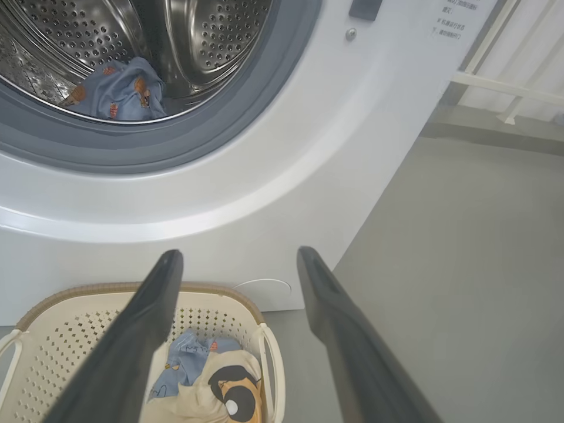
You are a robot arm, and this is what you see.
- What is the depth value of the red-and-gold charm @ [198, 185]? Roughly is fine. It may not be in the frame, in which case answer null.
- null
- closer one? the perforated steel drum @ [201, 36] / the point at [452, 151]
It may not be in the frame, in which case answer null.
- the perforated steel drum @ [201, 36]
